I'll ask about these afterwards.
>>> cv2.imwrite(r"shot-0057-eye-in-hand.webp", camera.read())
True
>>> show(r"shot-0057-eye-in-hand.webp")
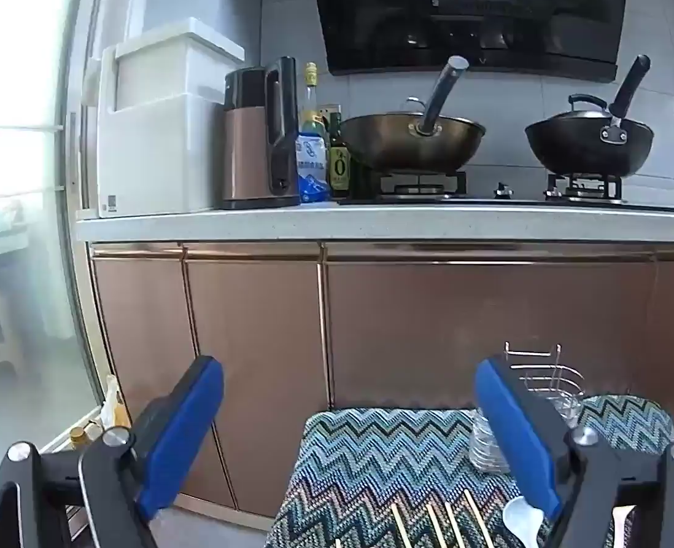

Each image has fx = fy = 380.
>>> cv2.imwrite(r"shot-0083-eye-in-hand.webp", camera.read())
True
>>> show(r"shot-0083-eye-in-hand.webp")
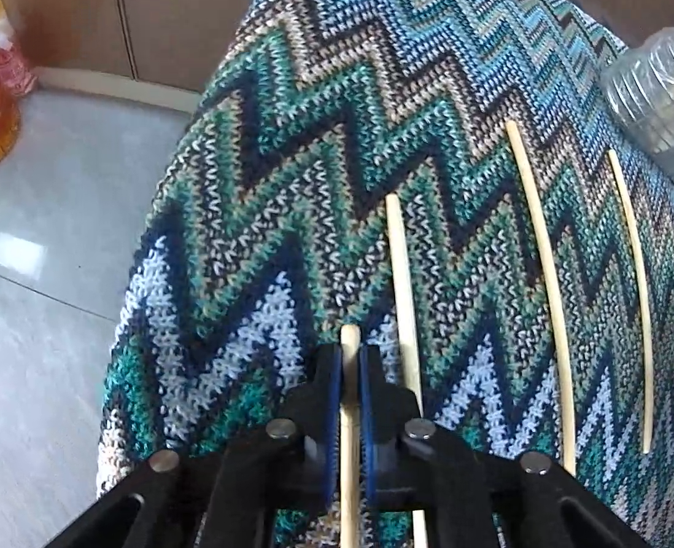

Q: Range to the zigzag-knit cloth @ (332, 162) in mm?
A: 136 millimetres or so.
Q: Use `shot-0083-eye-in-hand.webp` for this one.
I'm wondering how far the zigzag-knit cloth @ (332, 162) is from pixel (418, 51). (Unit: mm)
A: It's about 83 millimetres.
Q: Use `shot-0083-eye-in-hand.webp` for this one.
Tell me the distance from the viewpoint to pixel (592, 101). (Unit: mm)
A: Roughly 203 millimetres.
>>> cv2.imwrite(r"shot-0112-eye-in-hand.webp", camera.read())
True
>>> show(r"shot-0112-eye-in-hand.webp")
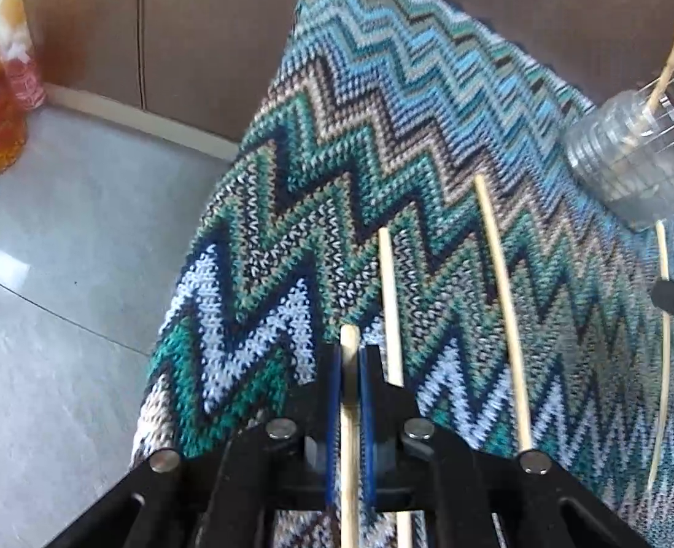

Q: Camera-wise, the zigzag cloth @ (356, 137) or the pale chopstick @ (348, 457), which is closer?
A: Going with the pale chopstick.
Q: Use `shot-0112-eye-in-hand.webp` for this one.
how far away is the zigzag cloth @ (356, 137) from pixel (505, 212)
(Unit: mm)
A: I'd say 110 millimetres.
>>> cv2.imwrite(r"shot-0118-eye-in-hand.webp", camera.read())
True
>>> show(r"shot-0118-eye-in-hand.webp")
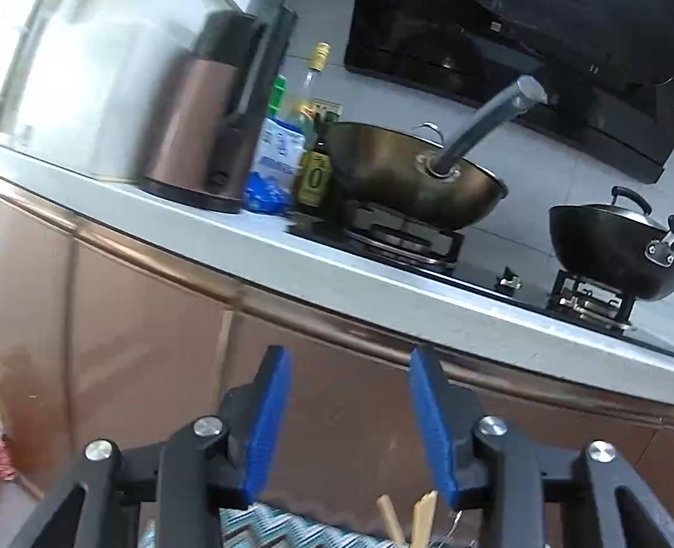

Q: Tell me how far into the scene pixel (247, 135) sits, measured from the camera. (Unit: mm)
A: The depth is 416 millimetres.
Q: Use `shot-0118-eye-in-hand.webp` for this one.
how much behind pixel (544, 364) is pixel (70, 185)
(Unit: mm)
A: I'd say 56 millimetres.
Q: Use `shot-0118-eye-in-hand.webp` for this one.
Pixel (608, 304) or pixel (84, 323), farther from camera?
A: Pixel (608, 304) sits farther back.
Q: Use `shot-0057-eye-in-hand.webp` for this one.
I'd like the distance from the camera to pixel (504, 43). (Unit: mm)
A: Depth: 855 millimetres.
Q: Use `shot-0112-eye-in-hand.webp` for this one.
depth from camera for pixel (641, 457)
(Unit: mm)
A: I'd say 216 millimetres.
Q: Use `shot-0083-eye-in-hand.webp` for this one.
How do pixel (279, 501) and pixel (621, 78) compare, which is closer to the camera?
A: Pixel (279, 501), I think.
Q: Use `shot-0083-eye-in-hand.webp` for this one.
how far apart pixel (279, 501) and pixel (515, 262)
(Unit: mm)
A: It comes to 135 millimetres.
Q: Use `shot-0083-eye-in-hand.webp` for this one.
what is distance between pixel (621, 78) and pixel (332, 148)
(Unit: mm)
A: approx 239 millimetres
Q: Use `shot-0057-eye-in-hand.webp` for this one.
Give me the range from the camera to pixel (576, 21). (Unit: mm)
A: Approximately 719 millimetres.
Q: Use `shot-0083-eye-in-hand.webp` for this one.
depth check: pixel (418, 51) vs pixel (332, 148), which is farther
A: Pixel (418, 51) is farther.
